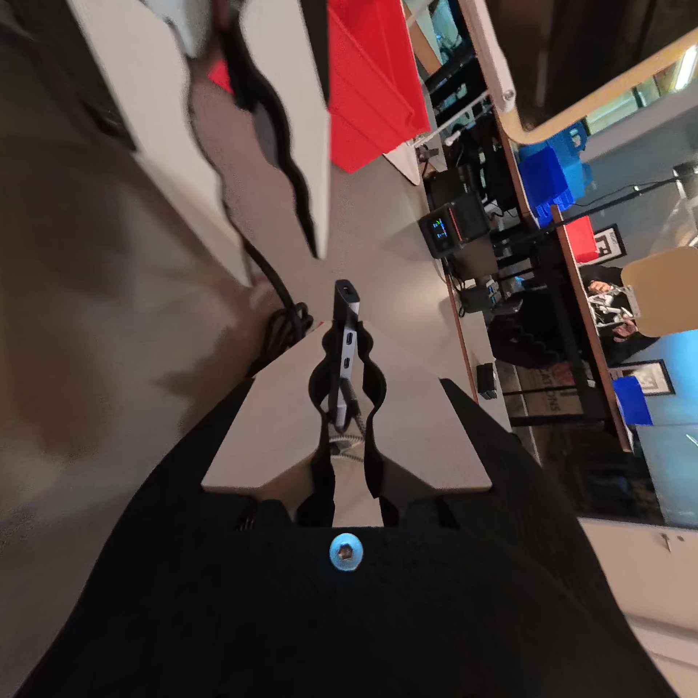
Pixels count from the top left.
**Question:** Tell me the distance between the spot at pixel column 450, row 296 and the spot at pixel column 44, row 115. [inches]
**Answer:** About 20.3 inches.

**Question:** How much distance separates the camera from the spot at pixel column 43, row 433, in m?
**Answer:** About 0.128 metres.

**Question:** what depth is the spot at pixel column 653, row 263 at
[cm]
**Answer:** About 124.5 centimetres.

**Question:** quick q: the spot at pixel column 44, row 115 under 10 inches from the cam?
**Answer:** Yes.

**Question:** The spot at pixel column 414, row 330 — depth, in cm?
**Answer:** About 40.3 centimetres.

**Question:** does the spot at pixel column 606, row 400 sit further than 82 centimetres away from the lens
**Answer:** Yes.

